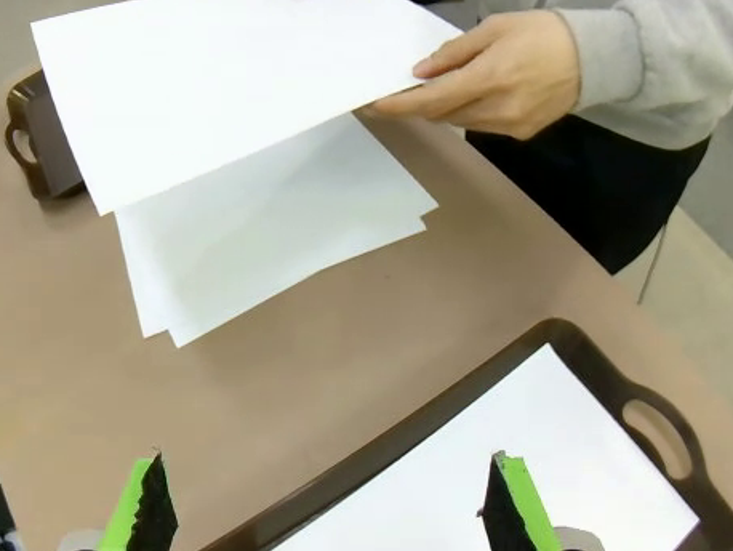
[INFO] how much farther the point at (15, 357) is than the point at (256, 510): 3.1 in
[INFO] how much farther the point at (716, 265) is than the point at (311, 90): 48.0 in
[INFO] the point at (15, 357)–the point at (508, 114) distance: 20.2 in
[INFO] farther one between the point at (487, 466) and the point at (508, 114): The point at (487, 466)
[INFO] the point at (388, 85) depth estimate: 15.2 in
